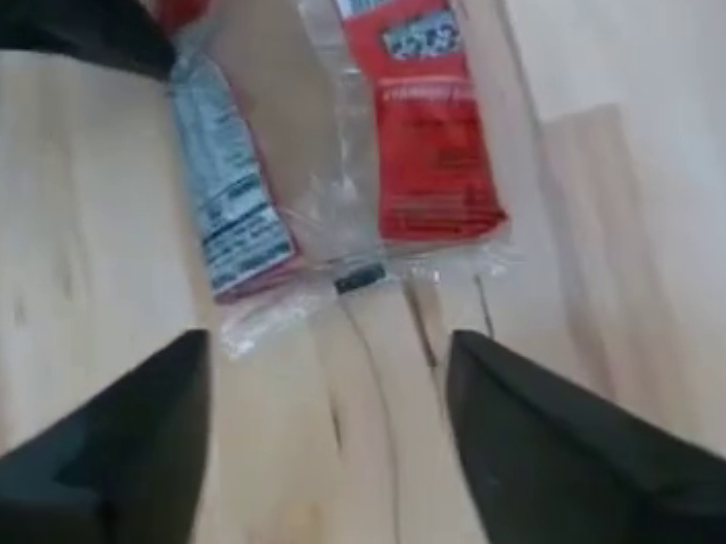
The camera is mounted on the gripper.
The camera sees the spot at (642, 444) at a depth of 2.9 in.
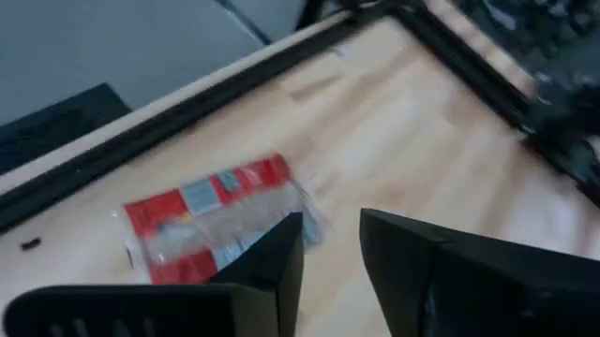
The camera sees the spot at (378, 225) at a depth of 3.5 in.
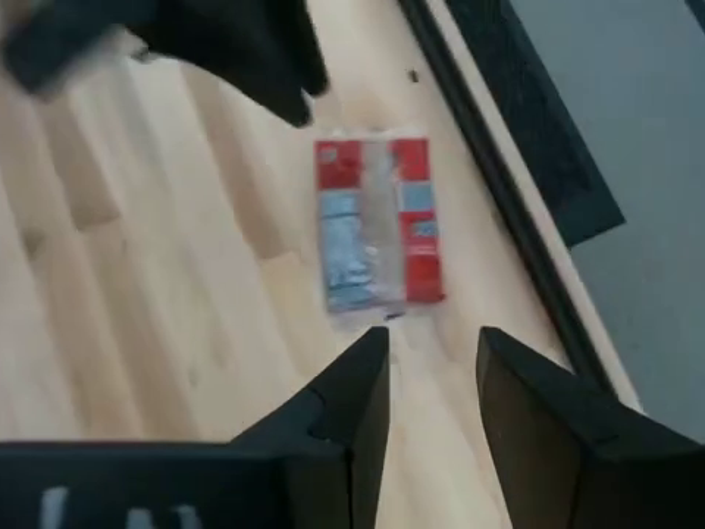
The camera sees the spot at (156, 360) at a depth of 15.8 in.
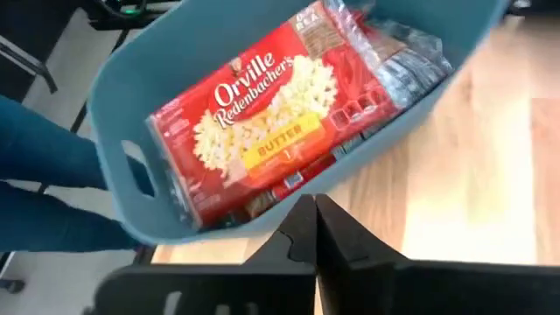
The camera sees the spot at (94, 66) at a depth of 68.3 in.
